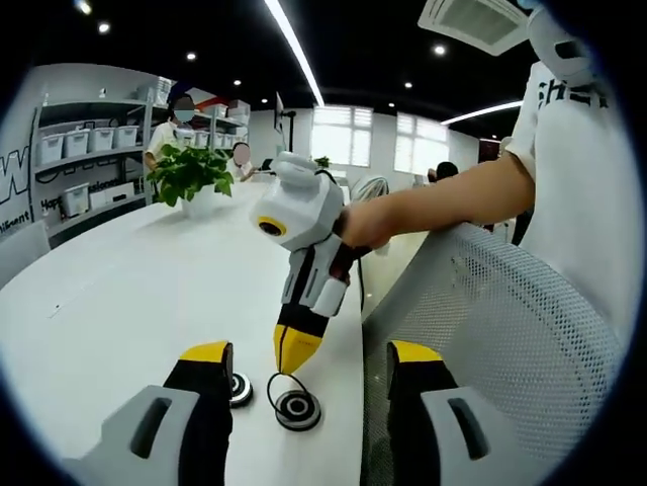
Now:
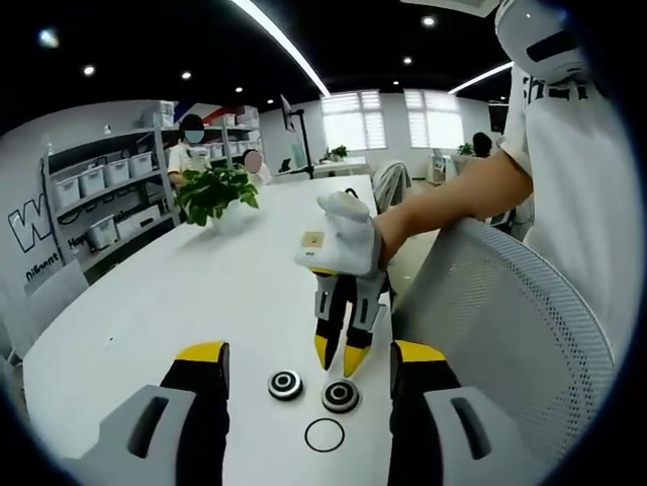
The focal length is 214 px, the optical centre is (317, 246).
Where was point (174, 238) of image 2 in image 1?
[143, 215]
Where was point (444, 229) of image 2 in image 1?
[434, 232]
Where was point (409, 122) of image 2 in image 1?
[397, 145]
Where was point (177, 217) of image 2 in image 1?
[150, 198]
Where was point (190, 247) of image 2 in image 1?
[157, 227]
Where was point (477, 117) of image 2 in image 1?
[465, 151]
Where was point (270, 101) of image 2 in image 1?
[264, 101]
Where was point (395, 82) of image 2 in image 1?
[391, 104]
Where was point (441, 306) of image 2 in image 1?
[424, 314]
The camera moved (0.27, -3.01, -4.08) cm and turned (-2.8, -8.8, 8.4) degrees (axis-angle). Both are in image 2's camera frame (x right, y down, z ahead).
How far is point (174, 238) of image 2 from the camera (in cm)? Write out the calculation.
Match in image 1: (143, 215)
Lens distortion: too large to triangulate
Depth ~ 91.8 cm
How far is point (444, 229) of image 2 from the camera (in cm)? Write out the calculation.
Match in image 1: (434, 232)
Lens distortion: too large to triangulate
Depth ~ 26.3 cm
